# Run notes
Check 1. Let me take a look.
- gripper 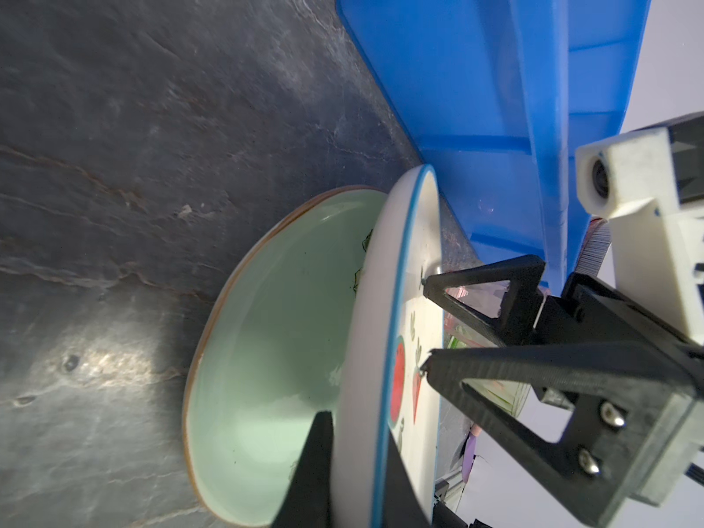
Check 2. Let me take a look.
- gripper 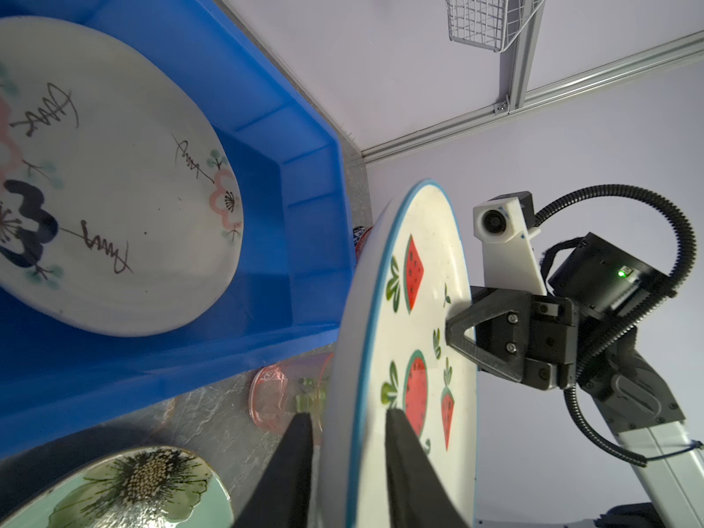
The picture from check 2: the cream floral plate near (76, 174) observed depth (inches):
7
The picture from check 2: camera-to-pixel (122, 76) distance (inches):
8
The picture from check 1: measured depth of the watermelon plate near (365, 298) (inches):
3
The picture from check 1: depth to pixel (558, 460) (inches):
5
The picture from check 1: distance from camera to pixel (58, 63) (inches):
3
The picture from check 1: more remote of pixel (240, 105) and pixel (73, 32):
pixel (240, 105)
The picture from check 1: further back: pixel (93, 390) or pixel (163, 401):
pixel (163, 401)
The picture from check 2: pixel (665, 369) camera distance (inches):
24
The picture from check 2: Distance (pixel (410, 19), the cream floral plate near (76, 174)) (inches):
21
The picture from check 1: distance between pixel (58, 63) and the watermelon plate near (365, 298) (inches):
4
